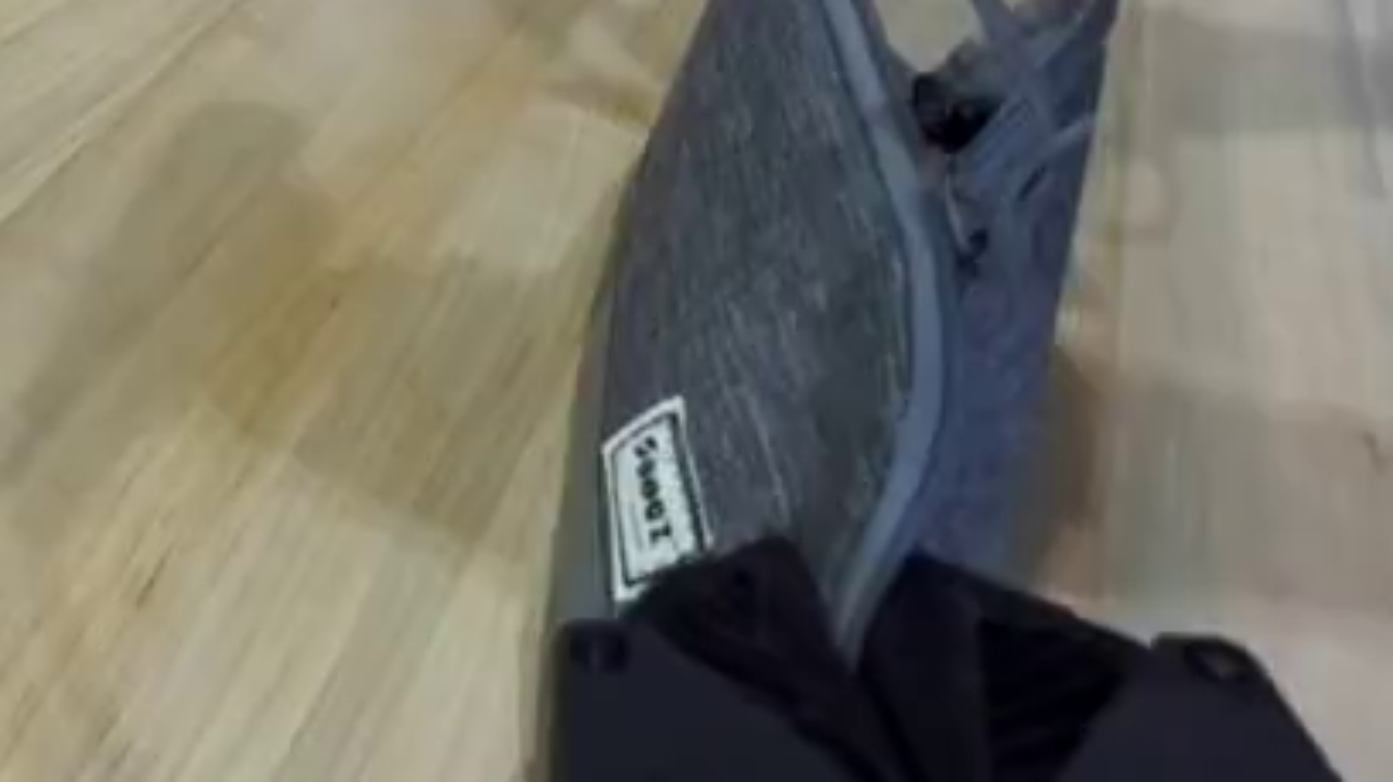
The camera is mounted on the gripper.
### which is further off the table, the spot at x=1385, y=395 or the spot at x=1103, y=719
The spot at x=1103, y=719

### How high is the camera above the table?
21.8cm

